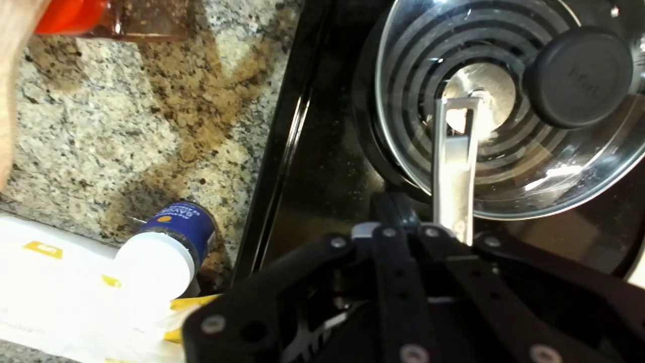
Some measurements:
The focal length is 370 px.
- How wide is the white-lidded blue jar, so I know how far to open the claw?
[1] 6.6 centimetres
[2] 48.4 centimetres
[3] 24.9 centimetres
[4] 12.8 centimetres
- 1
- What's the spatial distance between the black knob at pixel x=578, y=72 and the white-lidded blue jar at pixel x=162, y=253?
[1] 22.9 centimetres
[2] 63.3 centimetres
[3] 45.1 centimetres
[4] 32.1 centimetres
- 4
